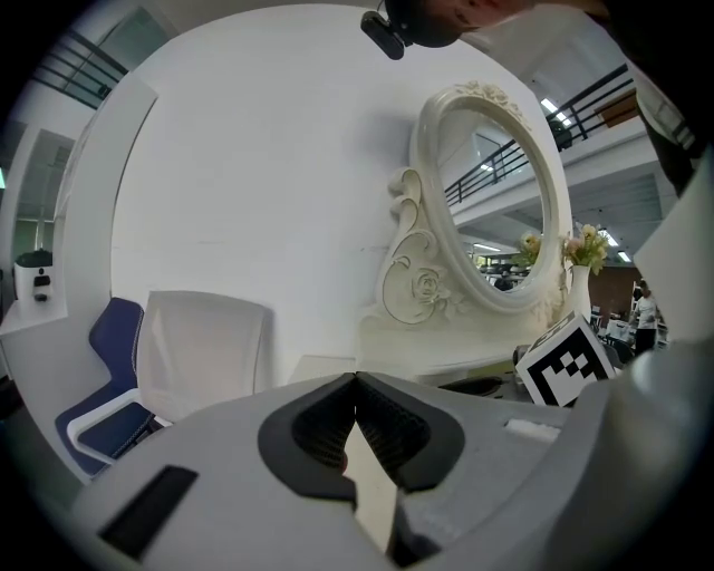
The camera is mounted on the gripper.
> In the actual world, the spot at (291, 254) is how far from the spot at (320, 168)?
~20.3 centimeters
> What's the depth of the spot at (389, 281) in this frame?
The depth is 30.7 centimeters.
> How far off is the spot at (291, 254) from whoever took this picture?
It's 34.7 centimeters away.
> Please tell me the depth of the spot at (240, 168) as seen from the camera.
The camera is 31.8 centimeters from the spot at (240, 168).
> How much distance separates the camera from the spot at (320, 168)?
About 32.6 centimeters from the camera.
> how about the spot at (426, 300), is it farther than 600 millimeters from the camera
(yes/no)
No.
